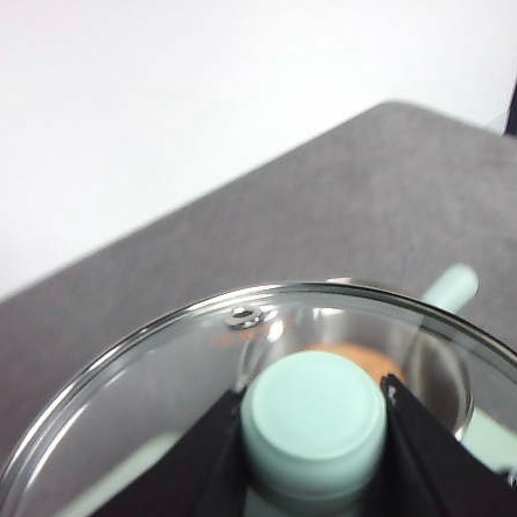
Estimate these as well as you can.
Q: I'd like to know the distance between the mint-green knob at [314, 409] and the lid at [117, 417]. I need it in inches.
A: roughly 3.2 in
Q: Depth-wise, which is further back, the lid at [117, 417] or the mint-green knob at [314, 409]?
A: It's the lid.
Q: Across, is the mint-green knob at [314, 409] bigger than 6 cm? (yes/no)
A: no
